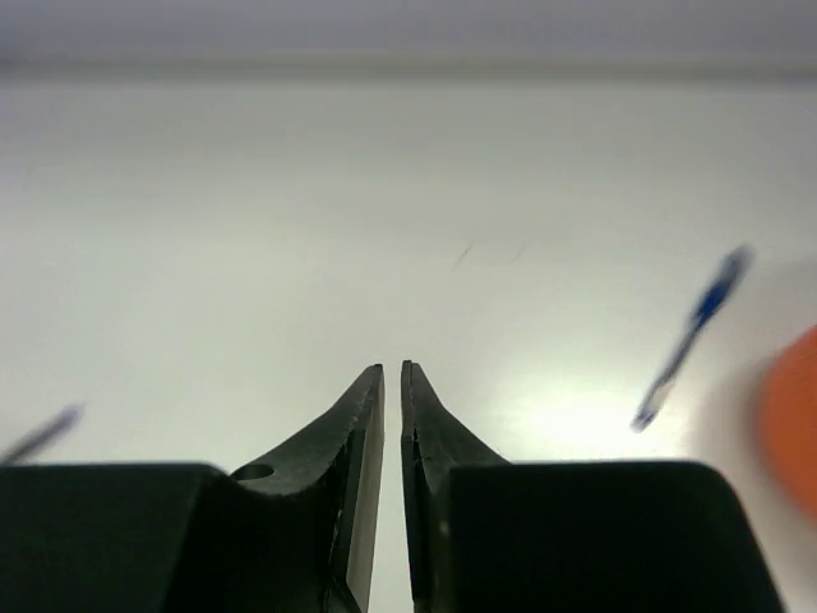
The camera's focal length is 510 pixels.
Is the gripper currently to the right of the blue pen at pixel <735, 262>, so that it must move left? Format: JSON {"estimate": false}
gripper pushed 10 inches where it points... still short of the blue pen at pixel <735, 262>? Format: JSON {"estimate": false}
